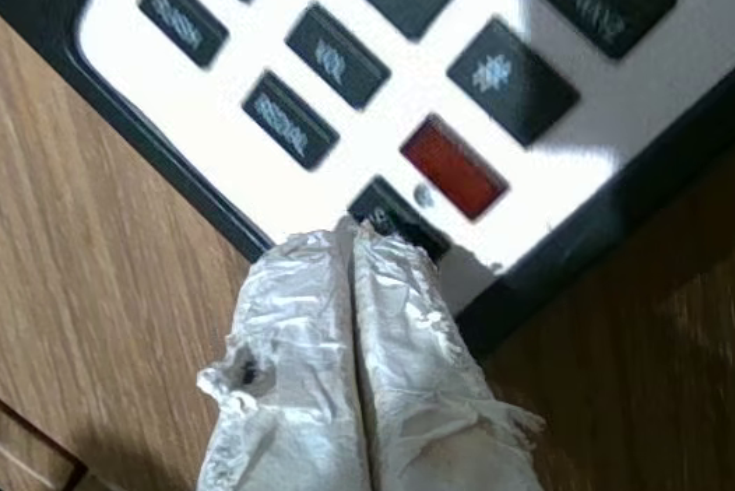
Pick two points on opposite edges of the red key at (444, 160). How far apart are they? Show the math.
Actual size ≈ 1.4 cm
Edge pixels: (415, 132), (490, 204)
Size in the image = √((490 - 415)² + (204 - 132)²) = 104 px
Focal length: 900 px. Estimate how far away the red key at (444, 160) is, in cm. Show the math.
Distance from the camera = focal length × actual size / size in the image = 900 × 1.4 / 104 = 12.1 cm
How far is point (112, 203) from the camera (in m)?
0.19
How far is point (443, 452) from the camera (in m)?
0.09
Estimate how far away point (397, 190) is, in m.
0.13
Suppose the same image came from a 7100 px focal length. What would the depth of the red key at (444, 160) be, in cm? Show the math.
Distance from the camera = focal length × actual size / size in the image = 7100 × 1.4 / 104 = 95.6 cm
